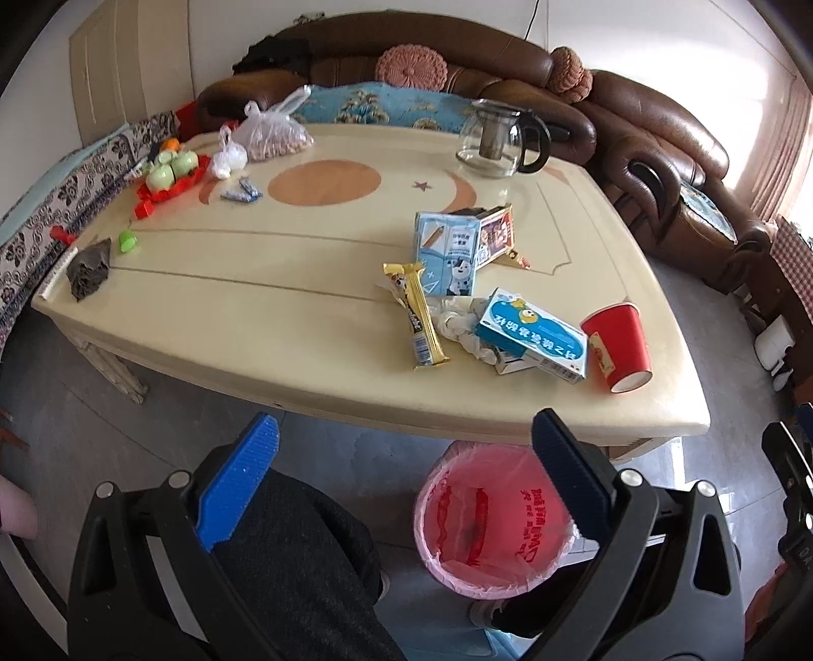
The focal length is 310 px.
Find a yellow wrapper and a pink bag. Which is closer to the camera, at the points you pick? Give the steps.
Yellow wrapper: pixel (405, 276), depth ≈ 29.0 cm
Pink bag: pixel (492, 524), depth ≈ 56.4 cm
Compare the depths: 29.0 < 56.4
Answer: yellow wrapper
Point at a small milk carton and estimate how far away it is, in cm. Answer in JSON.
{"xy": [518, 327], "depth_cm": 28.0}
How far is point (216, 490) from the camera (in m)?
0.07
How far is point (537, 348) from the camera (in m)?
0.27
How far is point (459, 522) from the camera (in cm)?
58.0
